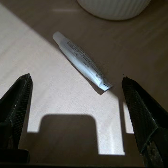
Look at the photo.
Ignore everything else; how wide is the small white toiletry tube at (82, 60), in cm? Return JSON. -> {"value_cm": 1.6}
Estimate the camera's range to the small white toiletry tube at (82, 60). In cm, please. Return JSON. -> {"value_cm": 13.5}
